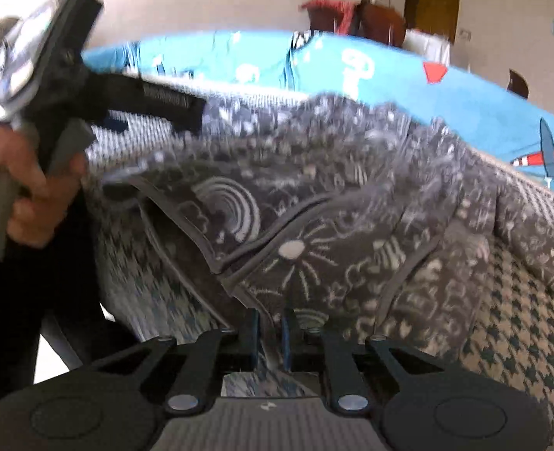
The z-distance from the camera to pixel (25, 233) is 0.129 metres.
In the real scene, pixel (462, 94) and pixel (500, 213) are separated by 0.349 metres, point to point.
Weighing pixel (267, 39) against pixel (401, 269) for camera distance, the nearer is pixel (401, 269).
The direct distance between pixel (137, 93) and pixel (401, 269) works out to 0.214 metres.
